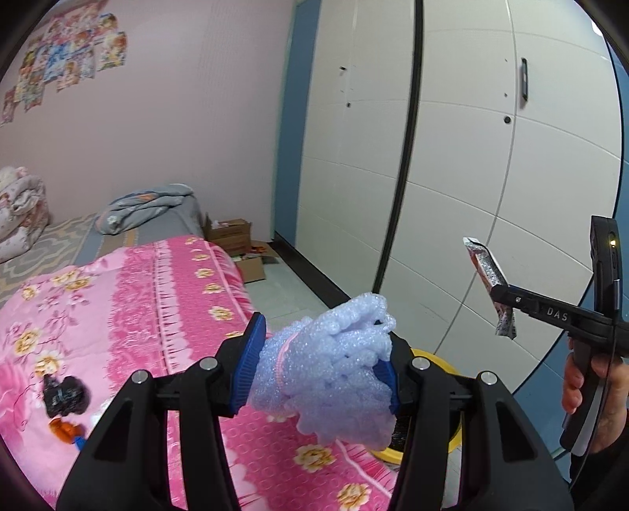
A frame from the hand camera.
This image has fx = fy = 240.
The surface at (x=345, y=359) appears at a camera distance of 8.2 centimeters.
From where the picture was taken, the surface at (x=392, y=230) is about 92.6 centimeters away.
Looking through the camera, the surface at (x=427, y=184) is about 74.9 centimeters away.
